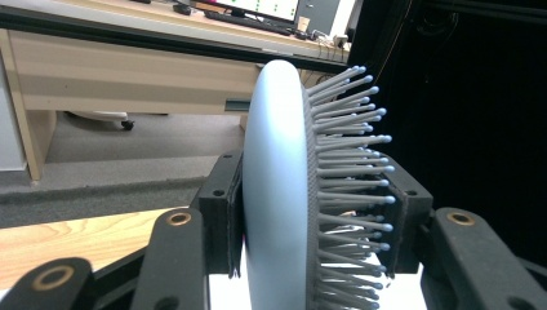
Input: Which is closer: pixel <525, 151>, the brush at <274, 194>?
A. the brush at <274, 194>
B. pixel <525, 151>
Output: A
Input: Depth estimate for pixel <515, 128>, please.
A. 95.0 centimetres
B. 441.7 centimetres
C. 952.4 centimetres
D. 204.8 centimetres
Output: A
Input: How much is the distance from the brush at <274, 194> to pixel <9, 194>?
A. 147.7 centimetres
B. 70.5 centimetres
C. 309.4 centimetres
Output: A
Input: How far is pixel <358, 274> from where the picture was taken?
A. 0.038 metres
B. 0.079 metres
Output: B
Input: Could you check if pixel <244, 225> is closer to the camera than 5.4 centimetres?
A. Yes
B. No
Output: B
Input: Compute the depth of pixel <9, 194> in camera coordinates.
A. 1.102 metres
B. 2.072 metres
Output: A
